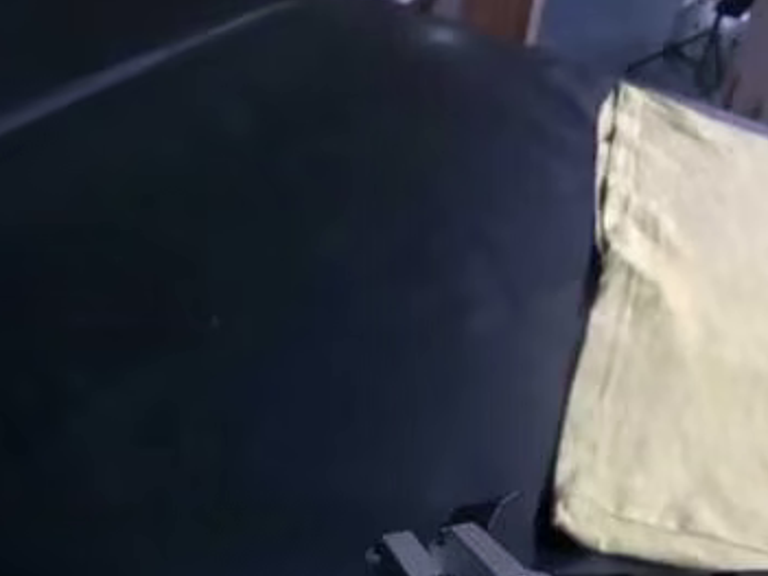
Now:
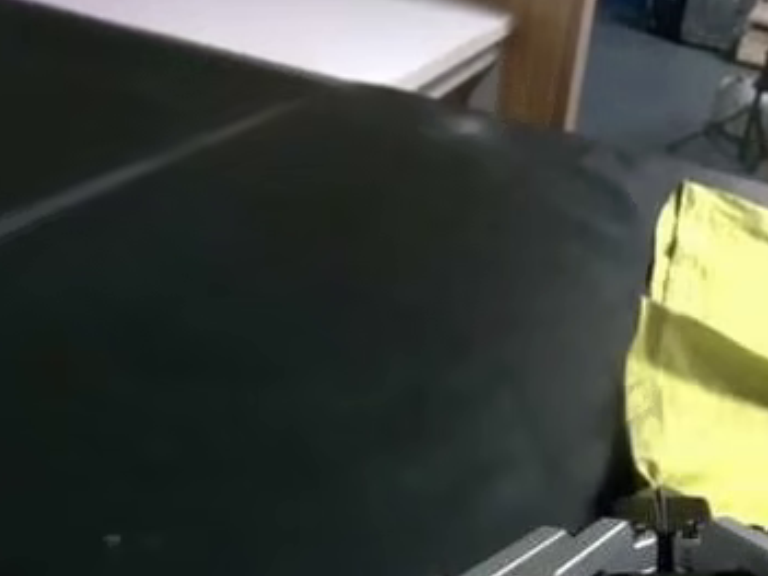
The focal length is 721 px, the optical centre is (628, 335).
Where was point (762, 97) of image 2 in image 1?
[722, 21]
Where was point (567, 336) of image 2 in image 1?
[530, 215]
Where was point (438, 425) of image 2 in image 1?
[432, 271]
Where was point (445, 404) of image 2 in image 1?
[436, 256]
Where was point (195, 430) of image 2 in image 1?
[252, 260]
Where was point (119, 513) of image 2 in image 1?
[210, 309]
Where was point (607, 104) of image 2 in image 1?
[566, 16]
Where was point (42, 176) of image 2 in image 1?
[81, 56]
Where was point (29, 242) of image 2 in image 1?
[88, 112]
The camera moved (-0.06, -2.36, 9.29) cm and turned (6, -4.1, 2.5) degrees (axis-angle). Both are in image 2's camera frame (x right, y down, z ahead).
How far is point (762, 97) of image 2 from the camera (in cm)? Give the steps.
Same point in image 1: (722, 21)
Lens distortion: small
With the camera's turn undone = (722, 21) rotated by (-6, 4.1, -2.5) degrees = (758, 100)
Parallax in x = 758 - 762 = -4 px, too small to triangulate
Depth ~ 368.3 cm
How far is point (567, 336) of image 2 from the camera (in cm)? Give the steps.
Same point in image 1: (530, 215)
Lens distortion: small
With the camera's turn undone = (530, 215) rotated by (-6, 4.1, -2.5) degrees = (580, 295)
Parallax in y = 295 - 336 = -41 px
Pixels from centre = 295 - 335 = -40 px
Depth = (focal length * move down - pixels from centre * move ahead) / parallax = (721 * (-2.36) - (-40) * 9.29) / (-41) = (-1701.56 - (-371.6)) / (-41) = -1329.96 / (-41) = 32.4 cm
